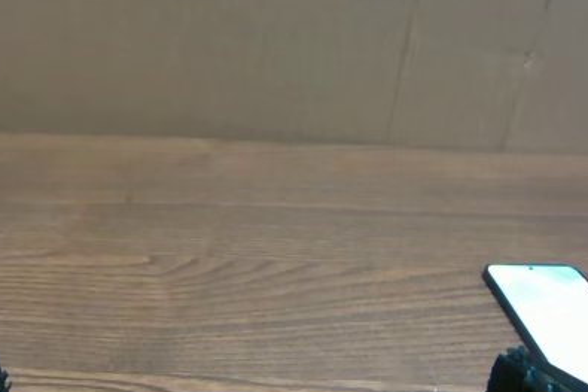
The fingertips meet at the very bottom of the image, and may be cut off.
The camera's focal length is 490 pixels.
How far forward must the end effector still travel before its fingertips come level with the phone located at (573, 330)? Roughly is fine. 18 cm
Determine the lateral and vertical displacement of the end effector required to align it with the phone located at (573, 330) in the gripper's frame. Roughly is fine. 23 cm to the right and 14 cm down
